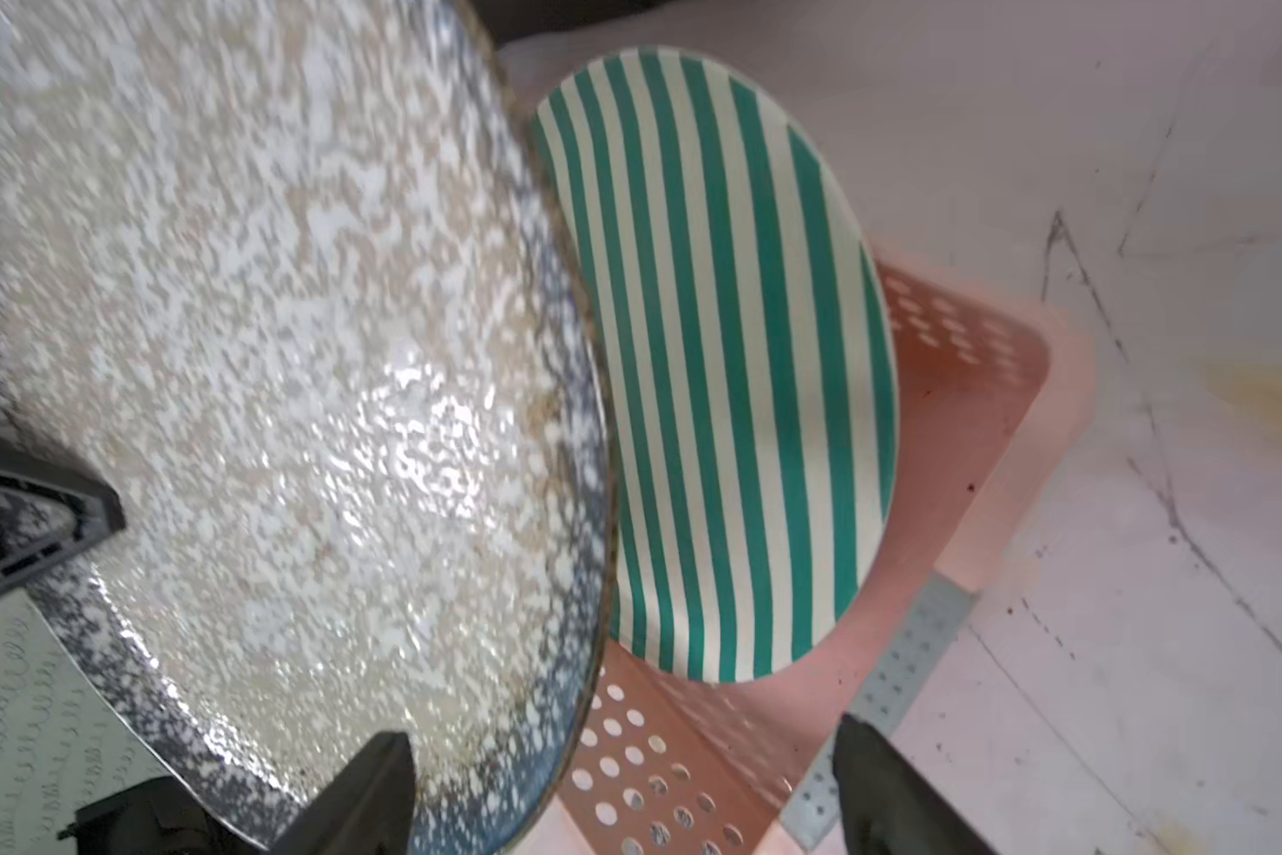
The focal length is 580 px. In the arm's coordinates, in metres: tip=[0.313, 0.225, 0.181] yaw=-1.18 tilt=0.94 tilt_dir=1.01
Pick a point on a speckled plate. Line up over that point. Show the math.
Speckled plate: at (470, 825)
Spot straight below the gripper: (895, 664)
Error right in the picture ≈ -0.071 m
Error up in the picture ≈ -0.030 m
Picture right, in the arm's axes = (cos(yaw), sin(yaw)) = (cos(-1.18), sin(-1.18)) = (0.381, -0.925)
Picture up, in the arm's axes = (-sin(yaw), cos(yaw)) = (0.925, 0.381)
Move = error right × picture right + error up × picture up = -0.071 × (0.381, -0.925) + (-0.030) × (0.925, 0.381) = (-0.055, 0.054) m
New position = tip + move = (0.313, 0.225) + (-0.055, 0.054) = (0.258, 0.279) m
Distance to move = √((-0.055)² + 0.054²) = 0.077 m
Already lined up (within 0.02 m)? 0.077 ≥ 0.02, so no
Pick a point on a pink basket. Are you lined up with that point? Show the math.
Pink basket: at (695, 756)
Spot straight below the gripper: (895, 664)
Error right in the picture ≈ -0.088 m
Error up in the picture ≈ -0.043 m
Picture right, in the arm's axes = (cos(yaw), sin(yaw)) = (cos(-1.18), sin(-1.18)) = (0.381, -0.925)
Picture up, in the arm's axes = (-sin(yaw), cos(yaw)) = (0.925, 0.381)
Move = error right × picture right + error up × picture up = -0.088 × (0.381, -0.925) + (-0.043) × (0.925, 0.381) = (-0.073, 0.065) m
New position = tip + move = (0.313, 0.225) + (-0.073, 0.065) = (0.240, 0.290) m
Distance to move = √((-0.073)² + 0.065²) = 0.098 m
Lined up (within 0.02 m)? 0.098 ≥ 0.02, so no
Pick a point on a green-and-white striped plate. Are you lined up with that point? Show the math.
Green-and-white striped plate: at (730, 275)
Spot straight below the gripper: (895, 664)
Error right in the picture ≈ -0.022 m
Error up in the picture ≈ 0.128 m
Picture right, in the arm's axes = (cos(yaw), sin(yaw)) = (cos(-1.18), sin(-1.18)) = (0.381, -0.925)
Picture up, in the arm's axes = (-sin(yaw), cos(yaw)) = (0.925, 0.381)
Move = error right × picture right + error up × picture up = -0.022 × (0.381, -0.925) + 0.128 × (0.925, 0.381) = (0.110, 0.069) m
New position = tip + move = (0.313, 0.225) + (0.110, 0.069) = (0.423, 0.294) m
Distance to move = √(0.110² + 0.069²) = 0.130 m
Lined up (within 0.02 m)? 0.130 ≥ 0.02, so no
